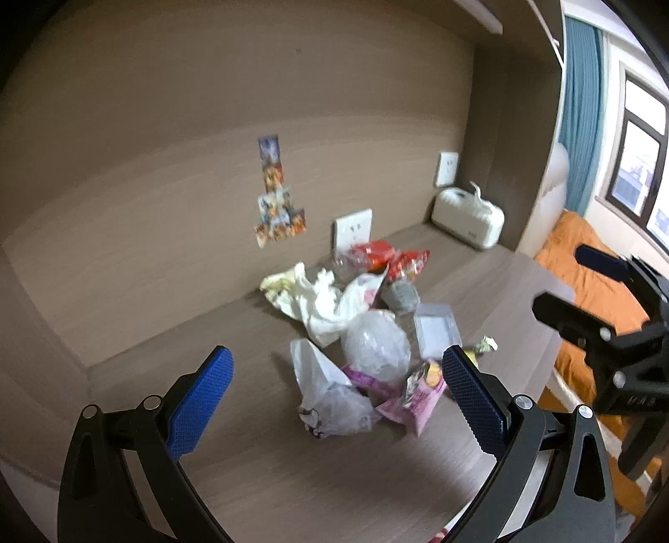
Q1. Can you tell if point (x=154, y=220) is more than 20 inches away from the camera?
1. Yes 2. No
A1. 2

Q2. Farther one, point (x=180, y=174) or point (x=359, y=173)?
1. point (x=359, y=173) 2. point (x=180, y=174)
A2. 1

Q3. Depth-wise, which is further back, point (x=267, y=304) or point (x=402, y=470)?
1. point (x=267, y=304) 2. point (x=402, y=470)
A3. 1

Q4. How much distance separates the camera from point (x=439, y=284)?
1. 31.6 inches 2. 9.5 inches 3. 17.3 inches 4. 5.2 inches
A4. 3

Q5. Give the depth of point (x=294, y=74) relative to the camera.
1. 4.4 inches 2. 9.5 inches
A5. 2

